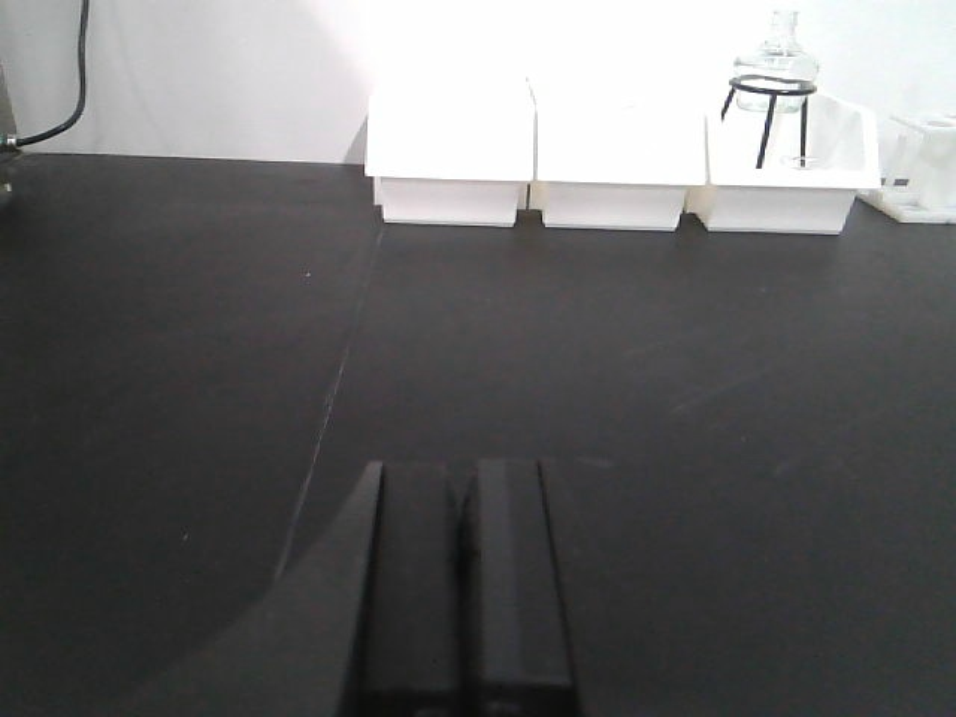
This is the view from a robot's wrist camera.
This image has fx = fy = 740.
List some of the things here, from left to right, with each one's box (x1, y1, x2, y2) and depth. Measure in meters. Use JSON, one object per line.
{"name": "white plastic bin", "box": [687, 94, 880, 235], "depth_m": 0.690}
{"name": "clear glass flask", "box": [733, 10, 819, 112], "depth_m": 0.694}

